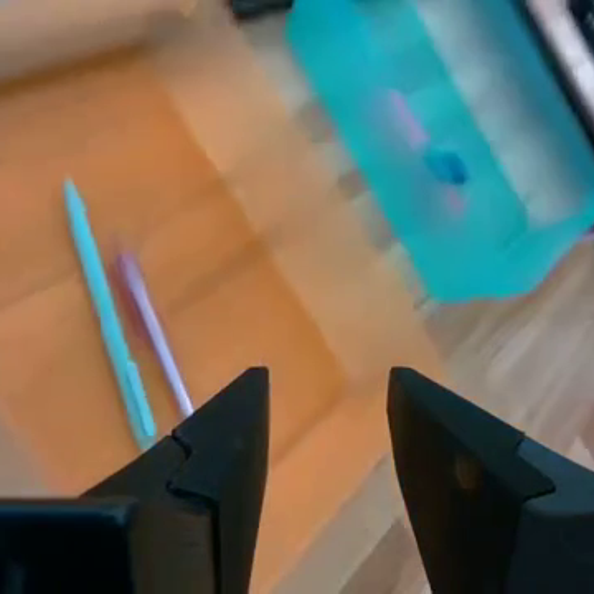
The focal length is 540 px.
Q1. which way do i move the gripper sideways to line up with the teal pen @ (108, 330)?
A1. left

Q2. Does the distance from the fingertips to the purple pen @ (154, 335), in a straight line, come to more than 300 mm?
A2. no

